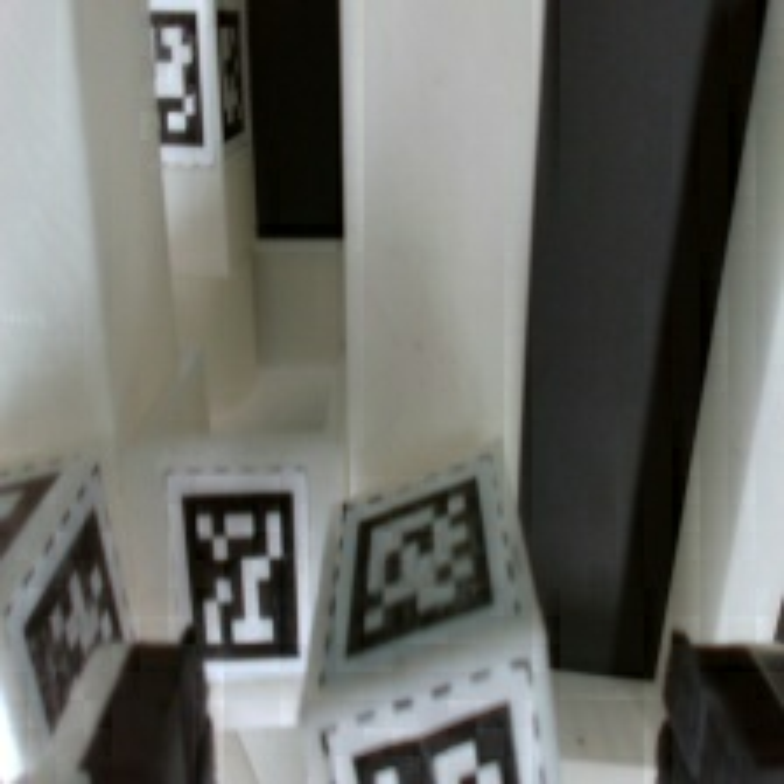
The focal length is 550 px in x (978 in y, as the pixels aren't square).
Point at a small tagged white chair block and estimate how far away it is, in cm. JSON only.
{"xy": [432, 645], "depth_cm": 7.1}
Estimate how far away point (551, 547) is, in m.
0.212
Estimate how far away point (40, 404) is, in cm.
9.4
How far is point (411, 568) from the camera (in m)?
0.082
